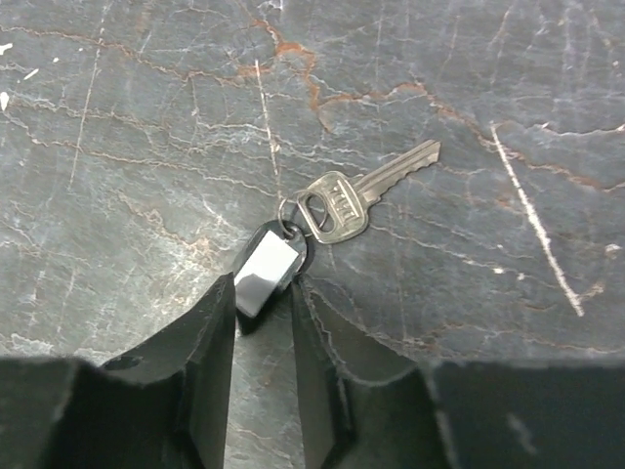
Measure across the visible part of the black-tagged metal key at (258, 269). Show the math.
Real span ≈ 2.2 cm
Edge pixels: (239, 253), (283, 290)
Span in the image = √((283 − 239)² + (290 − 253)²) = 57 px
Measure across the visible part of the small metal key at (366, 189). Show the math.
Real span ≈ 5.2 cm
Edge pixels: (306, 223), (438, 150)
Span in the image = √((438 − 306)² + (223 − 150)²) = 151 px
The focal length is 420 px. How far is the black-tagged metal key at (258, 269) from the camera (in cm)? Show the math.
Depth = focal length × real span ÷ span in the image = 420 × 2.2 ÷ 57 = 16.2 cm
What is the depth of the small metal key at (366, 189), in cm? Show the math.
Depth = focal length × real span ÷ span in the image = 420 × 5.2 ÷ 151 = 14.5 cm
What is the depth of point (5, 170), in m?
0.184
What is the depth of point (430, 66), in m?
0.151
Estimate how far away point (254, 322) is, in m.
0.156
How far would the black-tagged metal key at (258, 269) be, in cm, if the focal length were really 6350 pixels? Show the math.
Depth = focal length × real span ÷ span in the image = 6350 × 2.2 ÷ 57 = 245.1 cm
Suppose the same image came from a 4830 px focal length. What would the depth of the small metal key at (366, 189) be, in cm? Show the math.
Depth = focal length × real span ÷ span in the image = 4830 × 5.2 ÷ 151 = 166.3 cm
